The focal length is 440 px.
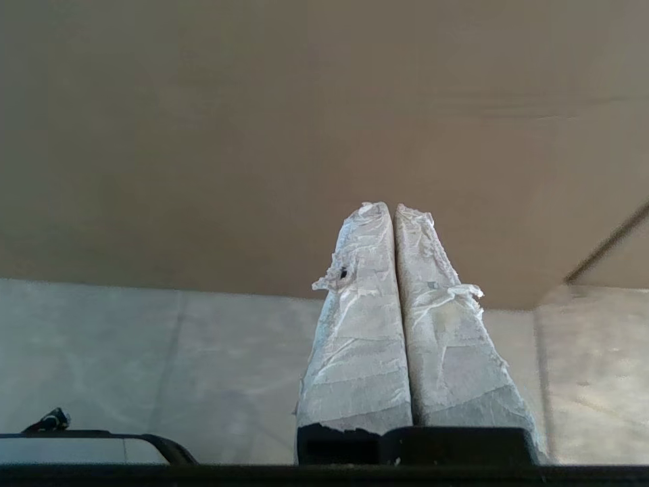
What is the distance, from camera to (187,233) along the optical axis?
1.889 feet

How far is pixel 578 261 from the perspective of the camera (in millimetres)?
535

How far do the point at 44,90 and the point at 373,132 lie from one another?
271 mm

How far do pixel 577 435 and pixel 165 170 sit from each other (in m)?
0.674

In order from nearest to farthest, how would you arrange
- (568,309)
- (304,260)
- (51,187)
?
(51,187), (304,260), (568,309)

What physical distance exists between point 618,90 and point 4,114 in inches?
19.84

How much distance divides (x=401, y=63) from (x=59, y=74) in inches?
10.36

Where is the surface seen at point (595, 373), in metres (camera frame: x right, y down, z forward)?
(0.431, 0.207, 0.665)

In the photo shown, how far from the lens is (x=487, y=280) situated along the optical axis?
0.615 meters

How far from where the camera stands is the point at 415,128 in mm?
360

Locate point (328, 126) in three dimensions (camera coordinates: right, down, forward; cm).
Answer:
(0.4, -9.8, 36.9)

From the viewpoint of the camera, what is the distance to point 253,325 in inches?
29.46

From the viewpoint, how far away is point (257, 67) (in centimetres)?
32.3

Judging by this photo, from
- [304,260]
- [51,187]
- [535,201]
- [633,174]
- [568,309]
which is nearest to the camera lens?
[633,174]

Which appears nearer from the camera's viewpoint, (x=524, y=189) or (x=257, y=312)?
(x=524, y=189)

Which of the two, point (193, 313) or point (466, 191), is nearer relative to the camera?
point (466, 191)

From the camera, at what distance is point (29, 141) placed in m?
0.436

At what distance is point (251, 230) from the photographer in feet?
1.804

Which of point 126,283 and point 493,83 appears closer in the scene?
point 493,83

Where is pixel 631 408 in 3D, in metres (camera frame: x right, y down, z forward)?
(0.473, 0.254, 0.639)

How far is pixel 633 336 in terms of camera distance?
68.3 centimetres

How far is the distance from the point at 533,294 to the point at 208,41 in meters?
0.565

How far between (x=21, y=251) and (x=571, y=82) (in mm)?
760
